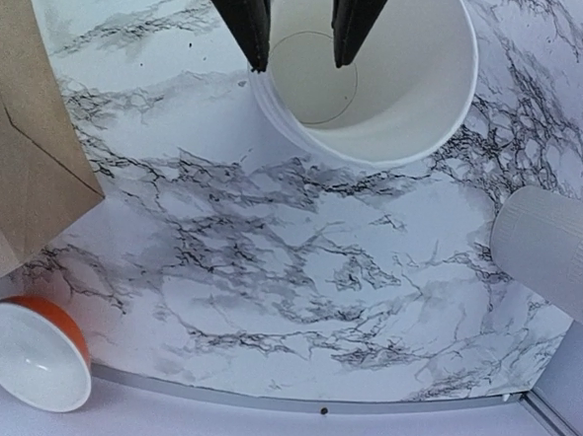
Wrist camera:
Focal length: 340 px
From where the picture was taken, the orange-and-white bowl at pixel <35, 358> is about 0.239 m away.
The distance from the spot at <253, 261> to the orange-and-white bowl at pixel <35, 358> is 0.234 m.
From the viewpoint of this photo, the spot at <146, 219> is 0.252 m away.
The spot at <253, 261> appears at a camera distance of 0.279 m.
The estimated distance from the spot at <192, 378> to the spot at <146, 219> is 0.167 m.
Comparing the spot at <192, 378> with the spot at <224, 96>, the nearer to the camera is the spot at <224, 96>.
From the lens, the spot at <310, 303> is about 0.301 m away.
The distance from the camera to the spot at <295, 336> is 0.309 m.
